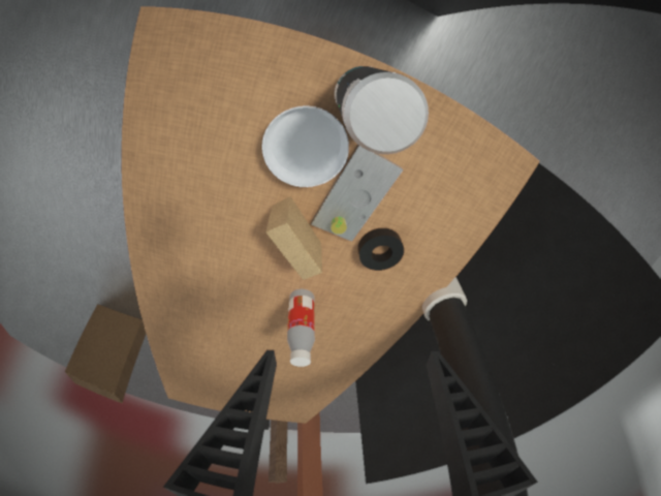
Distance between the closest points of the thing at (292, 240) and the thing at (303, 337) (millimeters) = 88 millimeters
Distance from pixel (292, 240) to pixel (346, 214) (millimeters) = 87 millimeters
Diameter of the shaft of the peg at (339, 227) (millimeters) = 21 millimeters
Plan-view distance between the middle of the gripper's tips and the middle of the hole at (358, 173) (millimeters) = 36 millimeters
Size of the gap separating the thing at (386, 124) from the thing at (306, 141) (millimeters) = 8 millimeters
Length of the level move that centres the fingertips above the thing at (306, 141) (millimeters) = 40 millimeters
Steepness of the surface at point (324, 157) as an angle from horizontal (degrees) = 0 deg
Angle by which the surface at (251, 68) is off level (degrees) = 0 deg
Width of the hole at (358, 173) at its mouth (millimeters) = 12 millimeters
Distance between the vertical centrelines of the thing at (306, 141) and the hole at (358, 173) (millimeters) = 74 millimeters
